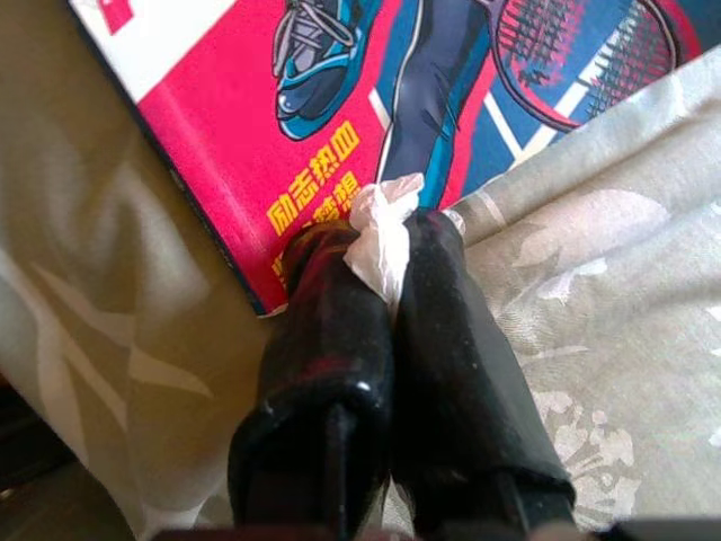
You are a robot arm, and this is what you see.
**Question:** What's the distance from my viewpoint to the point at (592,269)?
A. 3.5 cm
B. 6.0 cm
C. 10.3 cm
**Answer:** C.

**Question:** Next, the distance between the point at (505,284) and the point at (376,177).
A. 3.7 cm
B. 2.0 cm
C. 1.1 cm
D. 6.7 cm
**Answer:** A.

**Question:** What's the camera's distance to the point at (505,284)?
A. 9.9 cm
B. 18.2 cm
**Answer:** A.

